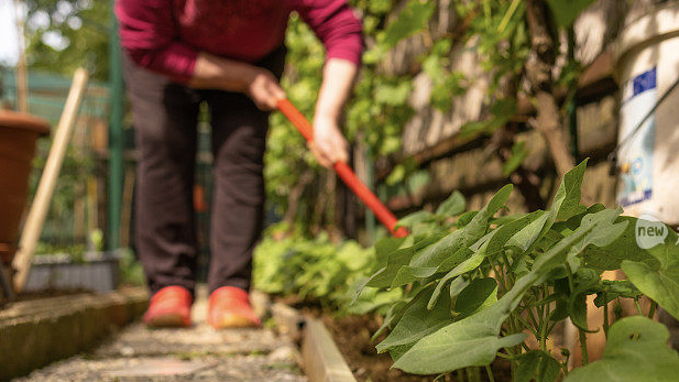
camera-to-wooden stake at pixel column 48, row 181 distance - 2.4 meters
